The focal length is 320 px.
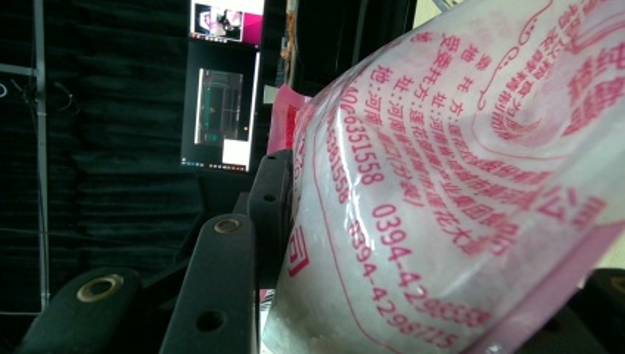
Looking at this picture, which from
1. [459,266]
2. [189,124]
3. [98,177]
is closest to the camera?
[459,266]

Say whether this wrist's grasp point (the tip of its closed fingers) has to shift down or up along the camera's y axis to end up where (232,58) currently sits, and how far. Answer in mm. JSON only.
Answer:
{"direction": "up", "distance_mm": 620}

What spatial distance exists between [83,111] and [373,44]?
1.762 meters

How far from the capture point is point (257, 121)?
1.716 m

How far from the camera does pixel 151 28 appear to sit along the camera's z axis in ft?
6.101

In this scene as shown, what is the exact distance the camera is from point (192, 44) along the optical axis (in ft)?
5.372

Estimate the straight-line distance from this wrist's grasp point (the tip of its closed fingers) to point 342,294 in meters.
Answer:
0.047

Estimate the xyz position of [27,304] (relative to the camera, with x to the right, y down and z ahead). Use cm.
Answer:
(-189.6, 84.7, 211.4)

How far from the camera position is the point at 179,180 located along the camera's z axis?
2019 millimetres

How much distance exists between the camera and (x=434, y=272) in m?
0.063

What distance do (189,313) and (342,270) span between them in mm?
33

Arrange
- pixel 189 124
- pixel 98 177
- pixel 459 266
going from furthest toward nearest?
pixel 98 177 → pixel 189 124 → pixel 459 266

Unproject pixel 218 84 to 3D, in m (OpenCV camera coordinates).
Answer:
(-0.490, -0.484, 1.675)

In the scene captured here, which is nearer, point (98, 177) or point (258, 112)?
point (258, 112)

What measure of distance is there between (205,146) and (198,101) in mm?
242

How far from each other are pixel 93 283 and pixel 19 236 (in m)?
2.707

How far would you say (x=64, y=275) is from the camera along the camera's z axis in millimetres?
2078

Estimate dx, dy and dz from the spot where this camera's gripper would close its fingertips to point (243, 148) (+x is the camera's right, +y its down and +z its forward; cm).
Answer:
(-38.0, -15.9, 162.3)

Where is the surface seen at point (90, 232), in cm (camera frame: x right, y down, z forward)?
(-142.7, 35.5, 204.3)

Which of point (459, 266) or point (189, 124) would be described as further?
point (189, 124)

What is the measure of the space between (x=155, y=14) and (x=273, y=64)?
0.807m

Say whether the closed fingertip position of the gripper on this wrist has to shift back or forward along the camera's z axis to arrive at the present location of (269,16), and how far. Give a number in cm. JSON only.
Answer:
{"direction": "forward", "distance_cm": 153.5}

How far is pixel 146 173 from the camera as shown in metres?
2.002

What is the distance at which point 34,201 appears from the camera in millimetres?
1993

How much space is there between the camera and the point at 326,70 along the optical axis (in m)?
1.125

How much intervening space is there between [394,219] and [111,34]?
2303mm
